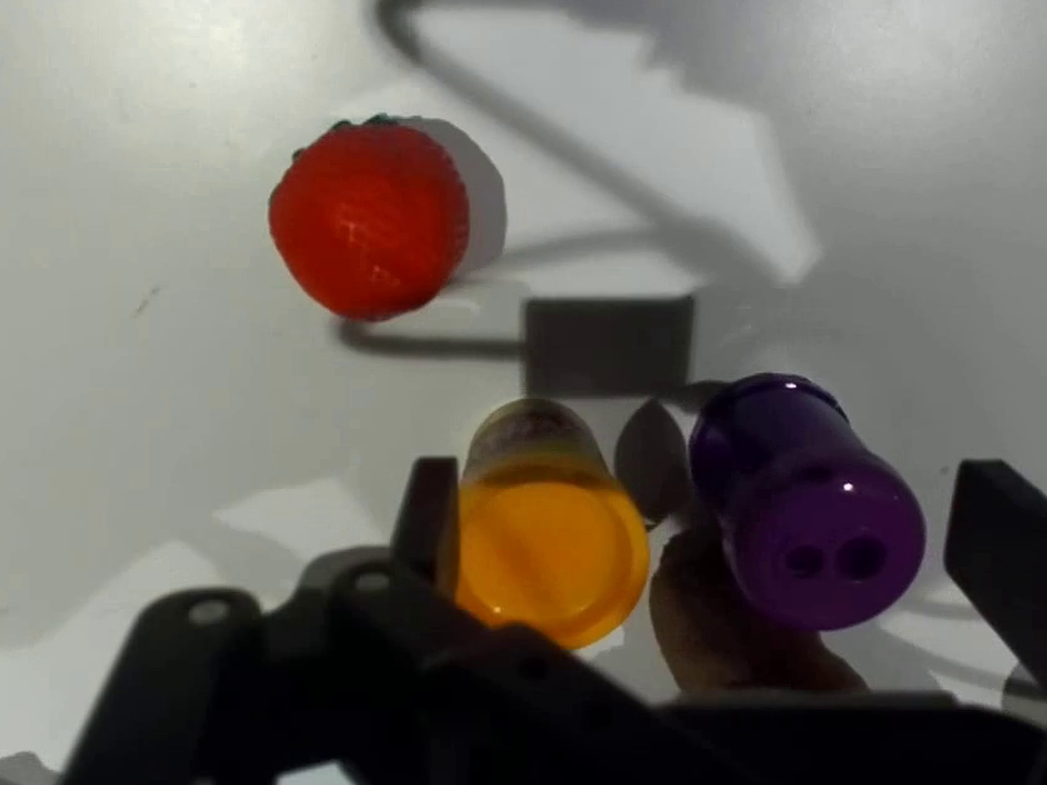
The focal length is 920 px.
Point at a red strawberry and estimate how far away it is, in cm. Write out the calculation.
Location: (371, 221)
Opposite edges: (294, 279), (453, 161)
Size in pixels = √((453 − 294)² + (279 − 161)²) = 198 px
Real size ≈ 4.6 cm
Depth = focal length × real size ÷ size in pixels = 920 × 4.6 ÷ 198 = 21.4 cm
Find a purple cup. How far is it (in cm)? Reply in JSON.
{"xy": [818, 523], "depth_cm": 21.1}
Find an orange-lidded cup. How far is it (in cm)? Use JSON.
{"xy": [549, 553], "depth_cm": 21.1}
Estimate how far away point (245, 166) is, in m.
0.235
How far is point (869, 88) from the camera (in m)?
0.232
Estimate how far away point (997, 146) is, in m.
0.237
